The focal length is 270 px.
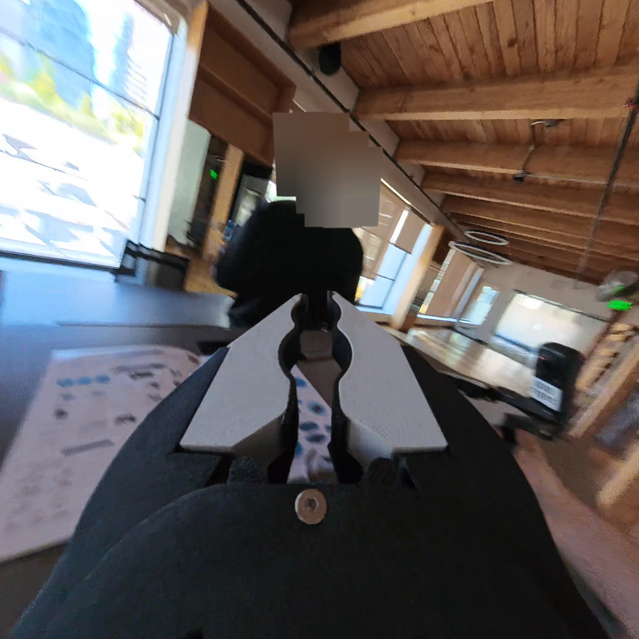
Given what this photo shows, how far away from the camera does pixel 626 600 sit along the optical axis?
0.26 m

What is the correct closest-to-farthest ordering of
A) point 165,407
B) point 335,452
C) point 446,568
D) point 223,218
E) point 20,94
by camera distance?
1. point 446,568
2. point 165,407
3. point 335,452
4. point 20,94
5. point 223,218

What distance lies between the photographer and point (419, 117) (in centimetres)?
312.6

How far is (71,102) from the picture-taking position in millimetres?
2272

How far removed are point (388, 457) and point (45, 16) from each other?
3.64 metres

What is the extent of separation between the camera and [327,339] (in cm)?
88.2

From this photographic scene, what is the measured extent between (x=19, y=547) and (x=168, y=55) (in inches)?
146.66

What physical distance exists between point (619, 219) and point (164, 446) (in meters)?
5.68

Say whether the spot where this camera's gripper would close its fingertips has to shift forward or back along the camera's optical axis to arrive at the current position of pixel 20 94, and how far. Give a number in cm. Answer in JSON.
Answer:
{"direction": "forward", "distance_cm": 193.0}

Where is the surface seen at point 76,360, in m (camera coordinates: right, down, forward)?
(-0.352, 0.059, 0.389)

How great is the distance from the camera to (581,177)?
3072mm

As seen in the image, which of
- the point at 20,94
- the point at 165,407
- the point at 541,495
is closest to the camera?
the point at 165,407

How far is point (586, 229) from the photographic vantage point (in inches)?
179.51

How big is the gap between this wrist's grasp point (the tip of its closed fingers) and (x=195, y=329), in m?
0.55

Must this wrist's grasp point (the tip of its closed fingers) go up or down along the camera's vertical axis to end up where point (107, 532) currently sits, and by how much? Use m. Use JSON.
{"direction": "down", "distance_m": 0.054}

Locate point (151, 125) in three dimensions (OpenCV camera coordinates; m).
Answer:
(-1.681, -1.941, 2.684)

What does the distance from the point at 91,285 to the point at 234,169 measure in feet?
7.70

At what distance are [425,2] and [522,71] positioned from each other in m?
1.24

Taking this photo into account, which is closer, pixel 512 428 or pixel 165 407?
pixel 165 407

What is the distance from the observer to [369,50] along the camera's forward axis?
9.402ft

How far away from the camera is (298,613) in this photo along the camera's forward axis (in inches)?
1.53

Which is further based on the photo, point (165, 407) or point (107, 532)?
point (165, 407)

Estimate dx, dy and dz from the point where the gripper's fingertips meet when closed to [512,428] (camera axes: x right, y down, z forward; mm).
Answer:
(224, 140, 158)

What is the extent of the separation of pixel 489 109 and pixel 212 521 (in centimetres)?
370.3

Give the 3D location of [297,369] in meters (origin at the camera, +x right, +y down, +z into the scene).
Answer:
(-0.050, 0.115, 0.613)

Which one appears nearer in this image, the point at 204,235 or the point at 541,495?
the point at 541,495

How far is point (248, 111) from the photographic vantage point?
2.84 meters
